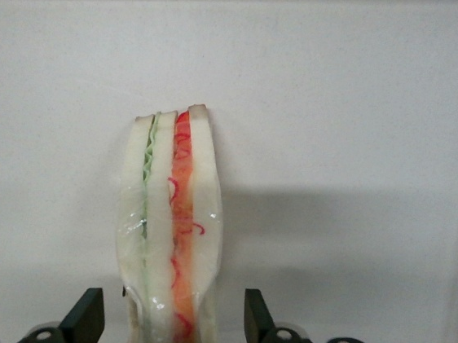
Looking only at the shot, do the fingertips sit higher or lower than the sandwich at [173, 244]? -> lower
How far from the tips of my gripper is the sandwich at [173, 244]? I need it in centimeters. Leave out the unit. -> 3.8
